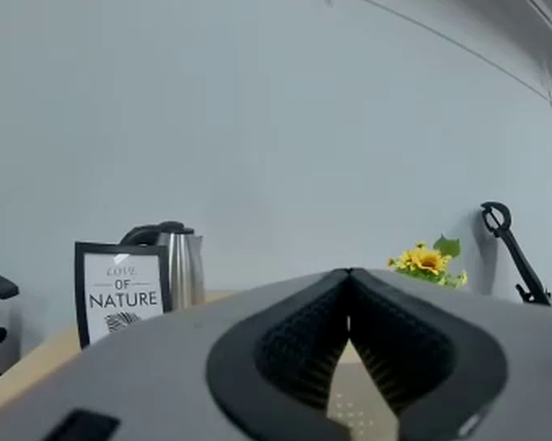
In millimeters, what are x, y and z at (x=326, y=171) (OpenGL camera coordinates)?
(188, 182, -909)

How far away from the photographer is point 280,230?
0.884m

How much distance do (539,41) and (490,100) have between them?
2.068 m

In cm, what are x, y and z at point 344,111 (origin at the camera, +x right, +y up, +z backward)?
(27.2, 44.6, -91.4)

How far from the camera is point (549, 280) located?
1.297 meters

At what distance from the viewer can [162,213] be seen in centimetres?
81.4

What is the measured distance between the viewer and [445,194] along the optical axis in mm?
1030

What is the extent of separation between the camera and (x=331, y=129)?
907 millimetres

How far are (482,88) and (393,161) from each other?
40.36 inches

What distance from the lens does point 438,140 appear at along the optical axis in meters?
1.014

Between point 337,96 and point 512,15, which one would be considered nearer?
point 337,96

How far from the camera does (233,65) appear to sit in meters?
0.828

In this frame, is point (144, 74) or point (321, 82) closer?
point (144, 74)

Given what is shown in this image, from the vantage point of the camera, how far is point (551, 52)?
4.448ft

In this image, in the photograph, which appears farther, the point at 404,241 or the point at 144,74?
the point at 404,241

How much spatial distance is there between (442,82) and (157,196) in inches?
58.68

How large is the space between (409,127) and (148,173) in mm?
1096

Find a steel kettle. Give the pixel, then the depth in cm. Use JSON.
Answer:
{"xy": [181, 264], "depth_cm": 59.6}
